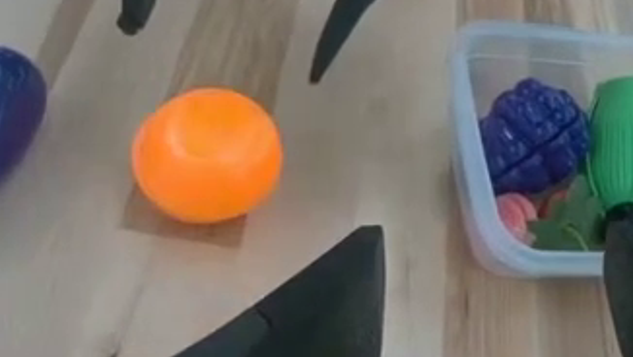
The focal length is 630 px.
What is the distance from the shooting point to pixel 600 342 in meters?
0.270

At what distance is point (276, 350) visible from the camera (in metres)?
0.067

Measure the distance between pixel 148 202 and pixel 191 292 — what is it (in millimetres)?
41

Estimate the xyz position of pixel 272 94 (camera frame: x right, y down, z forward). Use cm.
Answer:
(-1.9, -4.0, 30.5)

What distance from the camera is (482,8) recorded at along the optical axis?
0.360 metres

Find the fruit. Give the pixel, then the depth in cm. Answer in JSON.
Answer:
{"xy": [206, 152], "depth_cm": 23.5}

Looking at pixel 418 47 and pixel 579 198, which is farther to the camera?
pixel 418 47

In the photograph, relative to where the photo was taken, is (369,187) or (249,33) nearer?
(369,187)

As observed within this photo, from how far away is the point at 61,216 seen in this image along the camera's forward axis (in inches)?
10.31

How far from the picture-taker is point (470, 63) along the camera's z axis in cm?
27.9

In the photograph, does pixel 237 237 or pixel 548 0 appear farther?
pixel 548 0

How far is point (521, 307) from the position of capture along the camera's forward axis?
10.71 inches

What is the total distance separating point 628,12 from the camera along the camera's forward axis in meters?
0.384

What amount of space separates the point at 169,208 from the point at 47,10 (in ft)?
0.408

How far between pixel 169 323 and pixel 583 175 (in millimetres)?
184

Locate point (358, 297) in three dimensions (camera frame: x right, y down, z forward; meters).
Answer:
(0.006, 0.015, 0.083)

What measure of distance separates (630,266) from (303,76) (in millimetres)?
240

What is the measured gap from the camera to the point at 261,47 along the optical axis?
0.317 metres
